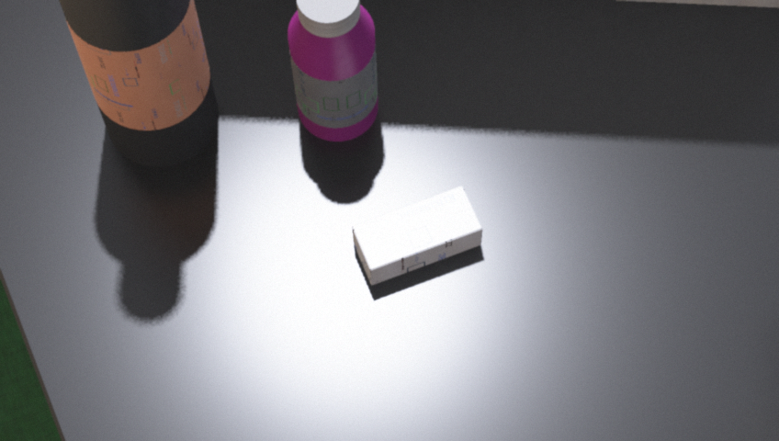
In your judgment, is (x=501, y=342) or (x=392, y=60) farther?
(x=392, y=60)

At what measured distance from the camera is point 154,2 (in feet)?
2.331

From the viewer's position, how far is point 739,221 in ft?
2.679

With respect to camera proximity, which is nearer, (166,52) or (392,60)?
(166,52)

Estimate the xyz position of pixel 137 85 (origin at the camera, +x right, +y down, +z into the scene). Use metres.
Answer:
(-0.120, -0.064, 0.760)

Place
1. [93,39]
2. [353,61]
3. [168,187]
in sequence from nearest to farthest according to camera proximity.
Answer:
[93,39]
[353,61]
[168,187]

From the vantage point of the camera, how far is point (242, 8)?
0.877m

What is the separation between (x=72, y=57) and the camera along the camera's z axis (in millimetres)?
866

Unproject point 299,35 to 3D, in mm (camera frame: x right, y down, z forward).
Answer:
(-44, -90, 771)

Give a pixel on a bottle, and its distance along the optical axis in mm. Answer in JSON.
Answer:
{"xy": [333, 67], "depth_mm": 773}

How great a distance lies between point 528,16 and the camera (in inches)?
34.34

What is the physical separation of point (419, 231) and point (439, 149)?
0.061 m

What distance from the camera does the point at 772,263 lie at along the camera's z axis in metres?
0.806

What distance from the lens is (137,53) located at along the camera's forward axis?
0.735m

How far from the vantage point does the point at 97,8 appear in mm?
706

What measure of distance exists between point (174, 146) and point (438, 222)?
0.468ft

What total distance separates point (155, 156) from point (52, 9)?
11.8cm

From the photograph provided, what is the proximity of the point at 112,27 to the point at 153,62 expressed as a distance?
0.122 feet
